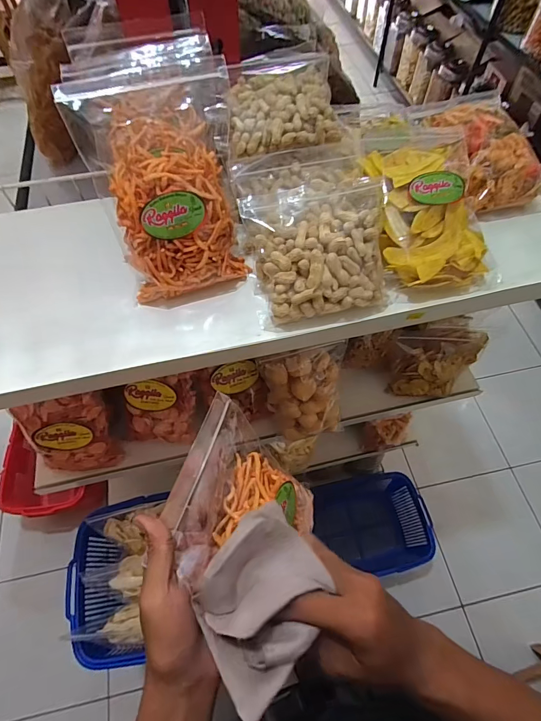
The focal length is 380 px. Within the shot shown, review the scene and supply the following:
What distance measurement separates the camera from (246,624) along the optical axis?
25.6 centimetres

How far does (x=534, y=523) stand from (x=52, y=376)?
72.93 inches

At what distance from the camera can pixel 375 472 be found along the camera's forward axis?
1505mm

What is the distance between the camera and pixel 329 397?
2.137 feet

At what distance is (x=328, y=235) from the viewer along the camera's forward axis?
41.7 cm

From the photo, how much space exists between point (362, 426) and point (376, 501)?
55.3 centimetres

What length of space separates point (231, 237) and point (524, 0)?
2.441 metres

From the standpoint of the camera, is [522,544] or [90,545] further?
[522,544]

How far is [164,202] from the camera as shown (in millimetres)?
401

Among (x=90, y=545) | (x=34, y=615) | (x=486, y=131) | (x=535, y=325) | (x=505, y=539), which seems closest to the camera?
(x=486, y=131)

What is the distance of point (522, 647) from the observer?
4.770 ft

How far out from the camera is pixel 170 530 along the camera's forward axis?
33.4cm

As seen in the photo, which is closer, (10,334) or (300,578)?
(300,578)

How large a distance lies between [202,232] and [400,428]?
82.9 centimetres

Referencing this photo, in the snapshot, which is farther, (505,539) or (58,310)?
(505,539)

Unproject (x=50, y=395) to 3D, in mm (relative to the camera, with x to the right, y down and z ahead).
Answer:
(-252, 40, 436)

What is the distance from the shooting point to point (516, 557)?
156.6 cm

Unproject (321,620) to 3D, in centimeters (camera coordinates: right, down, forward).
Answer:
(3.5, 17.8, 26.2)

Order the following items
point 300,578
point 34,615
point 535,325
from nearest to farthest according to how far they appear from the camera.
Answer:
point 300,578 < point 34,615 < point 535,325

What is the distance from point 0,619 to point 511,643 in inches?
76.16

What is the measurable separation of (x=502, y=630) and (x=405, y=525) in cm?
59.5

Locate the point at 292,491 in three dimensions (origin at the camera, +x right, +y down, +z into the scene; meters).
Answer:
(0.024, 0.143, 0.418)

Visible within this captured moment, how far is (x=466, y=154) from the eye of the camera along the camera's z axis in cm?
54.2
